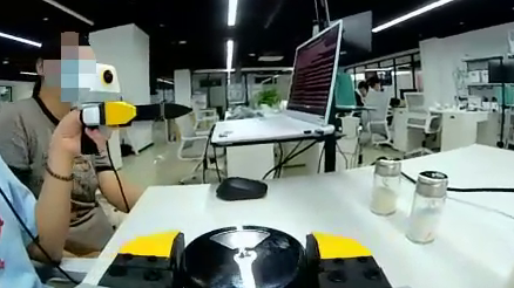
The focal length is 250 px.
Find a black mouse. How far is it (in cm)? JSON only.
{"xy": [237, 187], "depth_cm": 46.1}
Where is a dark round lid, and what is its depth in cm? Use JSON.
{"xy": [247, 267], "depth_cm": 8.6}
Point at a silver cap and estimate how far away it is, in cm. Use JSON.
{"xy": [432, 182], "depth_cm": 22.9}
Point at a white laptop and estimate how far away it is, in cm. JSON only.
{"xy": [320, 47], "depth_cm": 59.6}
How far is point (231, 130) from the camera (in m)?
0.591
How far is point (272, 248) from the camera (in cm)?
9.8
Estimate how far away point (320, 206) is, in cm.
40.1
